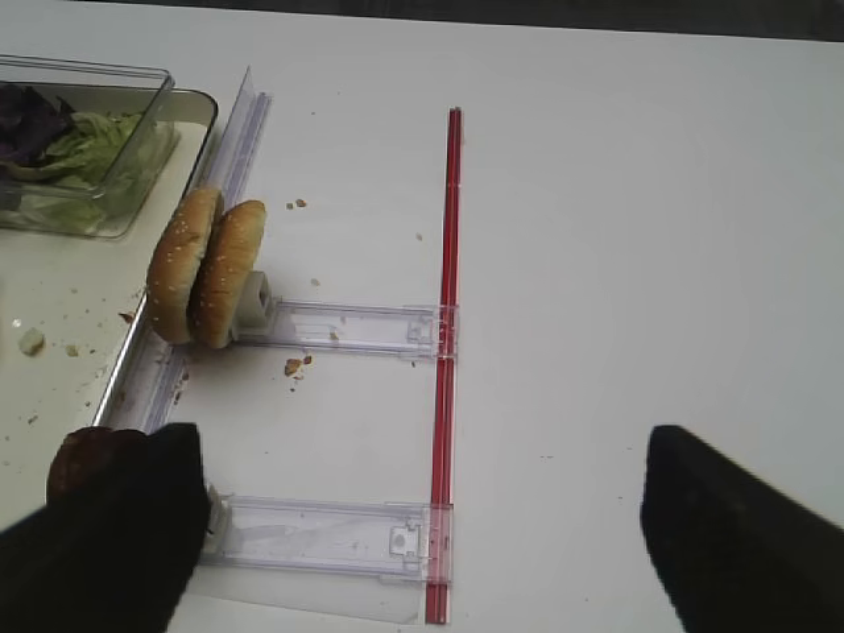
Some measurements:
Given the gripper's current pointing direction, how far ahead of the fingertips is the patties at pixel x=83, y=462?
Roughly 14.7 centimetres.
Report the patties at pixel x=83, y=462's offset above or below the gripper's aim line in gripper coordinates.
You'd move 10.3 centimetres down.
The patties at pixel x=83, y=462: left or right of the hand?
Pretty sure it's left.
